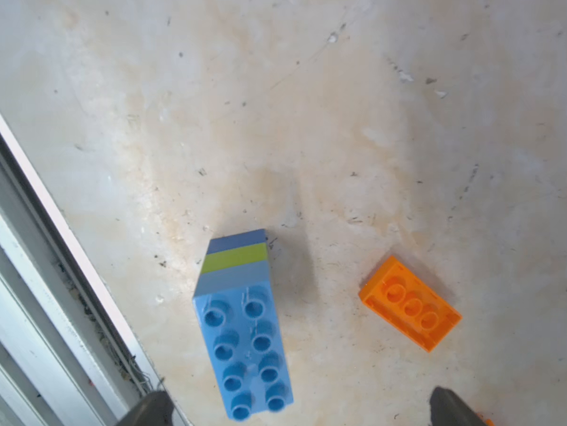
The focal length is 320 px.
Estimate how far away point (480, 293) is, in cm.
22.0
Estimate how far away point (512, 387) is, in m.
0.254
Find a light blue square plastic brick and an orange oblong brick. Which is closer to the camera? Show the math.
Light blue square plastic brick: pixel (234, 295), depth ≈ 13.3 cm
Orange oblong brick: pixel (394, 294), depth ≈ 20.0 cm
Comparison: 13.3 < 20.0
Answer: light blue square plastic brick
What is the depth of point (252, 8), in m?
0.148
